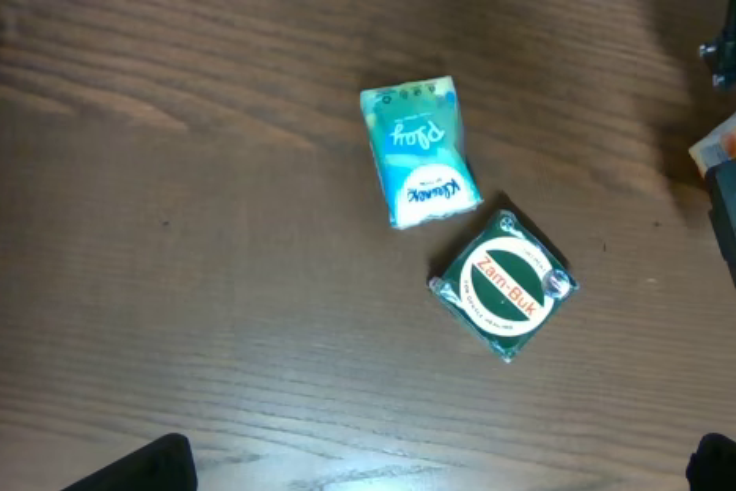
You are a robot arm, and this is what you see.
In the left-right direction, the teal tissue pack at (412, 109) is displaced from the claw by 1.5 centimetres to the left.
Only counting the approach direction, the green Zam-Buk tin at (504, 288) is forward of the fingertip plane by 18.9 centimetres.
In the gripper's forward direction, the gap from the tips to the teal tissue pack measures 21.7 centimetres.
I need to move sideways to line up with the green Zam-Buk tin, and the move is 3.6 centimetres to the right.
